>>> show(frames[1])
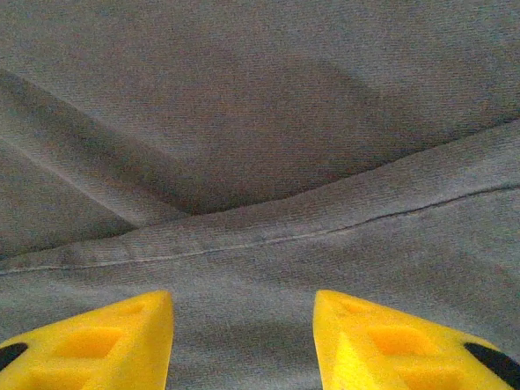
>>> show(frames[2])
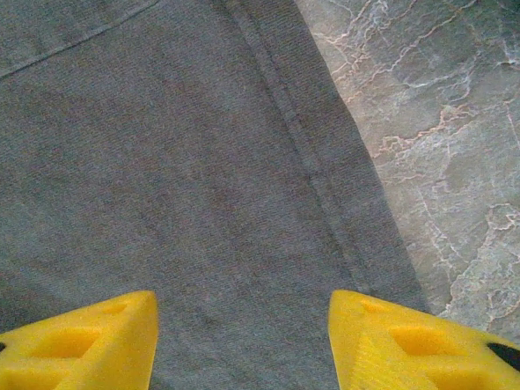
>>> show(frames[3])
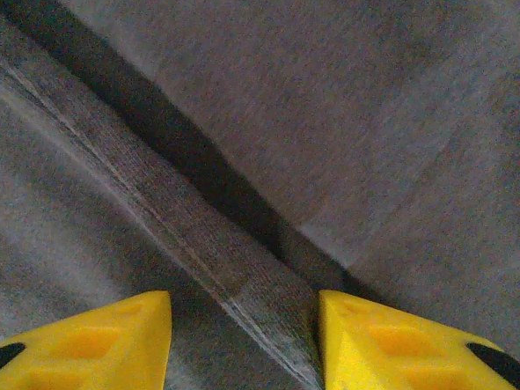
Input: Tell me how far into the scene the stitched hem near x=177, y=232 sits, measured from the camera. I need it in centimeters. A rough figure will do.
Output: 9
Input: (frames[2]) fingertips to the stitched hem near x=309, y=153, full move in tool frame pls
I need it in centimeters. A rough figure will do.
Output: right 2, up 2, forward 5
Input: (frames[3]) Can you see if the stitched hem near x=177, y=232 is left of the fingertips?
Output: Yes
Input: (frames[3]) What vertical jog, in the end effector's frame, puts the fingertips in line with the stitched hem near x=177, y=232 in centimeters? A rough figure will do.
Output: up 2
